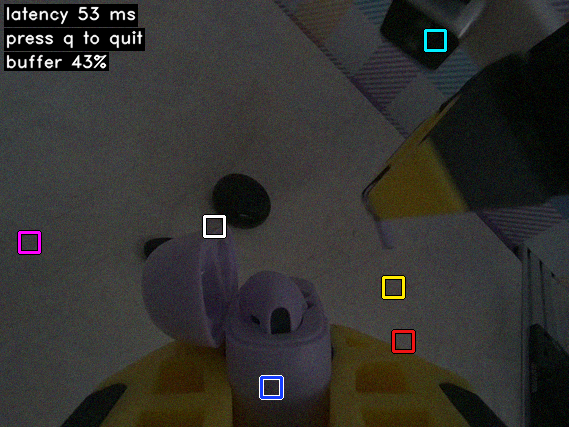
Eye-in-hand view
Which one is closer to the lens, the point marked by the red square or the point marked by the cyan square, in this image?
point marked by the cyan square
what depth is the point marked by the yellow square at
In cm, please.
34.7
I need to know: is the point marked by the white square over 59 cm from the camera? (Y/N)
N
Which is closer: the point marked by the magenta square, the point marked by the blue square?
point marked by the blue square
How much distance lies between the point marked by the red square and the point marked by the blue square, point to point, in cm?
29.0
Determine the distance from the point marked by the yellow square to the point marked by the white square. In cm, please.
19.2
